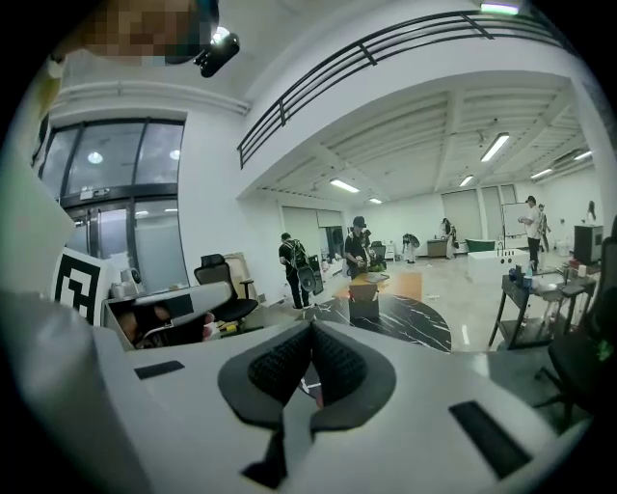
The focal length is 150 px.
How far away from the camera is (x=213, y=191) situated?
2.769 meters

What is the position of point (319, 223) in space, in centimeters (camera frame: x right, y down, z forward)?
(34.2, -100.4, 581.1)

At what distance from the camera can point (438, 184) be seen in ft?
14.396

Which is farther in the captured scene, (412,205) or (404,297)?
(412,205)

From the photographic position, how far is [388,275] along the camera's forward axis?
7.408ft

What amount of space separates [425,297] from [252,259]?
4094 mm

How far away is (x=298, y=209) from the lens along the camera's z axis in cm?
497.8

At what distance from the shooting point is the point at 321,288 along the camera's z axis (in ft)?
14.491

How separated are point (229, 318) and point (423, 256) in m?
7.088

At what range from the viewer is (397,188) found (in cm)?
487.9

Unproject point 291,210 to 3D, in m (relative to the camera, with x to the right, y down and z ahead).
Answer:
(-0.643, -1.238, 4.708)

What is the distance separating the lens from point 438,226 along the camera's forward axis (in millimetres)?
4967

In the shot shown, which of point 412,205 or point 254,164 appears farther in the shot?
point 412,205

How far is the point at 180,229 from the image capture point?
2312 mm

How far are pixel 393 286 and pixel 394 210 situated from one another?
5226mm

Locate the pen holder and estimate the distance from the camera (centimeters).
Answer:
(364,297), 83.1 centimeters

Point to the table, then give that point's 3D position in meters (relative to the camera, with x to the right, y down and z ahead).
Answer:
(406, 324), at (0.491, 0.394, 0.625)

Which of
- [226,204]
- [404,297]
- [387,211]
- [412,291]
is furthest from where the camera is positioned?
[387,211]

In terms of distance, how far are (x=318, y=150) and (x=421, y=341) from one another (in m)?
2.639
